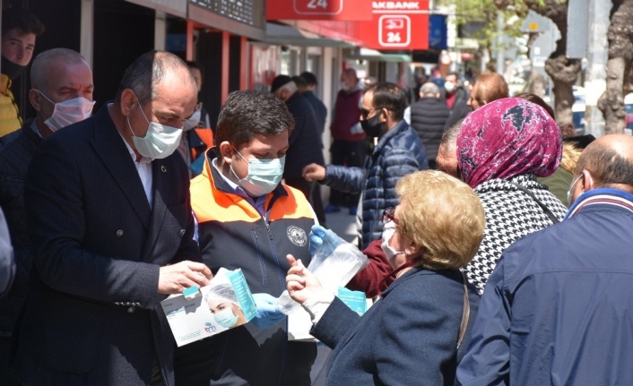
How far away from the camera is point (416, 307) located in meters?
2.64

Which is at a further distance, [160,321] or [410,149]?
[410,149]

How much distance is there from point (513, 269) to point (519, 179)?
0.67 metres

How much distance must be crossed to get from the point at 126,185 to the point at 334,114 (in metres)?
11.4

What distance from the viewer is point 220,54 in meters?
8.51

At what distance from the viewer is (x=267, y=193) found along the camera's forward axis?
3.45m

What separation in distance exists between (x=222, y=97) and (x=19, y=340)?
5706 mm

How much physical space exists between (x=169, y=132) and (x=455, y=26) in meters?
40.0

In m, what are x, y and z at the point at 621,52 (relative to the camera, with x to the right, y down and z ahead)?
(2.37, -1.09, 7.58)

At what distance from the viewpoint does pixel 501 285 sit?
260 cm

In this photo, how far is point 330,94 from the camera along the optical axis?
1708cm

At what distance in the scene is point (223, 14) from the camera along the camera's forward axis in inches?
296

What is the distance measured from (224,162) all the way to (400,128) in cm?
284

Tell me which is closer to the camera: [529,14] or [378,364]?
[378,364]

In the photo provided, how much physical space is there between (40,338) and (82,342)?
0.13m

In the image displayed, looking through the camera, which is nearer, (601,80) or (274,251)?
(274,251)

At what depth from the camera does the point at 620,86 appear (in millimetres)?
7590

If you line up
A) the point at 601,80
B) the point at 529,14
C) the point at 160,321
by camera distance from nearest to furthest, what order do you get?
the point at 160,321
the point at 601,80
the point at 529,14

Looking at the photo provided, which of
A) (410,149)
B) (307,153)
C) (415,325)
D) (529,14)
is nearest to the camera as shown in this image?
(415,325)

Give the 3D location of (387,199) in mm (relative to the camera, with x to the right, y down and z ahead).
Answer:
(430, 38, 5895)

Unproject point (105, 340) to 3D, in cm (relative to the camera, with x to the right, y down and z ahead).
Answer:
(-65, 45, 299)

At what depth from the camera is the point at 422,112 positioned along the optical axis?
11570mm

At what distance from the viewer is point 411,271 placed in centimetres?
273
